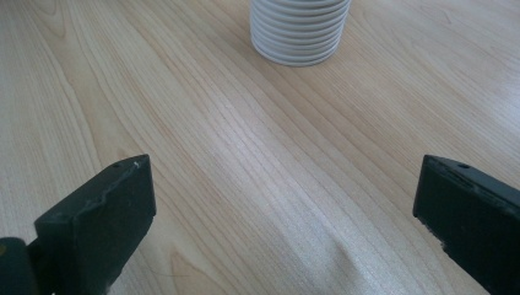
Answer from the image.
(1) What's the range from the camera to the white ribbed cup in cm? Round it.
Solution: ~18 cm
